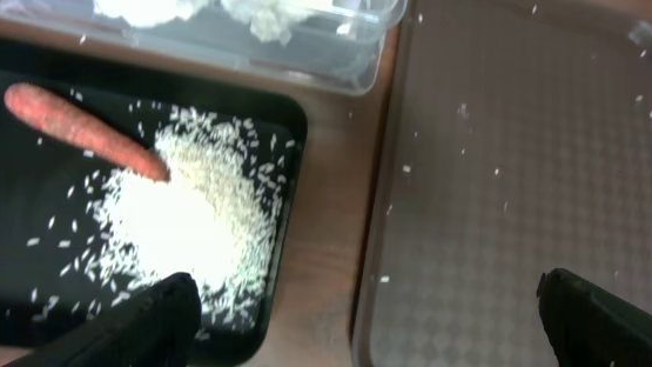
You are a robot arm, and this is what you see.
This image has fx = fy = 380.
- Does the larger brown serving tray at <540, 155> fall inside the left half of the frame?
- No.
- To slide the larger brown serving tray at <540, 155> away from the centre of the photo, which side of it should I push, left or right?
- Left.
